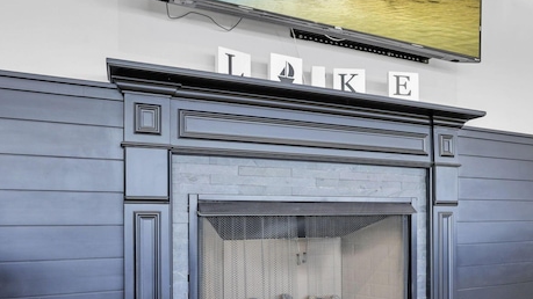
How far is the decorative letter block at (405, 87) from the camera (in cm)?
233.4
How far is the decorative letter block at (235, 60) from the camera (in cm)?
190.7
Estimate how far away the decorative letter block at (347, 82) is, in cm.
217.8
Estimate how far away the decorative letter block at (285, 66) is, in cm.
202.1
